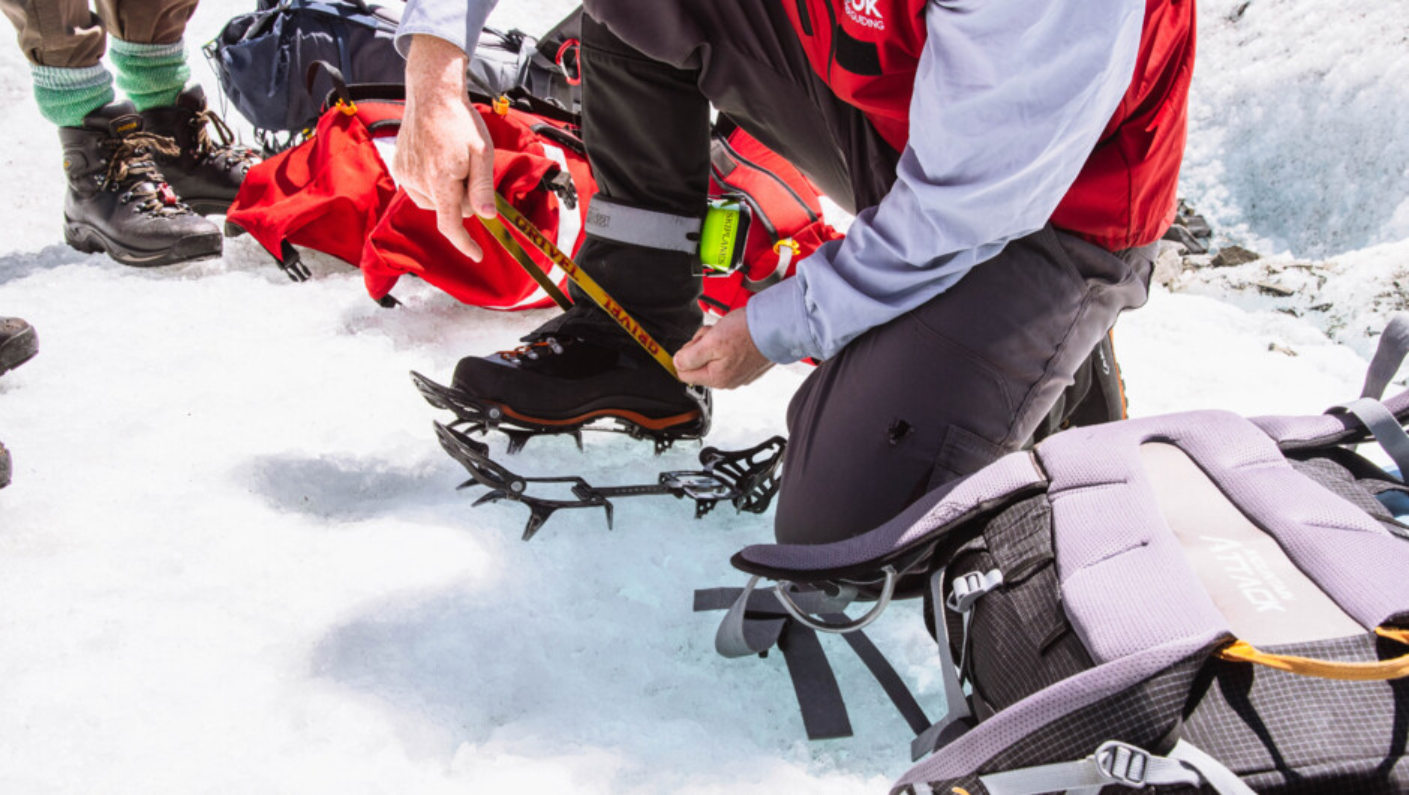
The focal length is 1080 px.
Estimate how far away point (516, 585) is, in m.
1.00
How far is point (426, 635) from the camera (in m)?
0.94
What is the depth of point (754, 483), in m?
1.15
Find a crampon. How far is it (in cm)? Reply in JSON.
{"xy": [696, 486], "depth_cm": 113.0}
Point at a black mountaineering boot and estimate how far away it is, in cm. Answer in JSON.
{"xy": [579, 389], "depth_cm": 117.8}
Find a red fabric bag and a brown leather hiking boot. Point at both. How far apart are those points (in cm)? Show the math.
Red fabric bag: pixel (528, 177), depth: about 143.7 cm
Brown leather hiking boot: pixel (126, 194), depth: about 156.6 cm
Gap across the image: about 60.1 cm
Depth gap = 156.6 - 143.7 = 12.9 cm
Total distance = sqrt(gap across the image^2 + depth gap^2) = sqrt(60.1^2 + 12.9^2) = 61.5 cm
